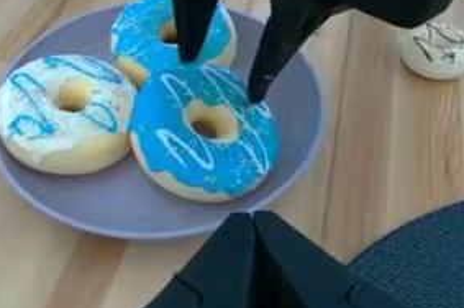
[request] Counting pixel columns from the left edge, does the small cream donut seen at (63, 107) sit in a higher-numbered column than the small blue donut seen at (209, 164)?
[reply] no
[request] Which way should a virtual pan shift the view, right or left, so that the small cream donut seen at (63, 107) drifts toward the centre?
[reply] left
[request] After a quarter turn clockwise of the image, which of the small blue donut seen at (209, 164) or the small cream donut seen at (63, 107) lies closer to the left edge?
[reply] the small blue donut
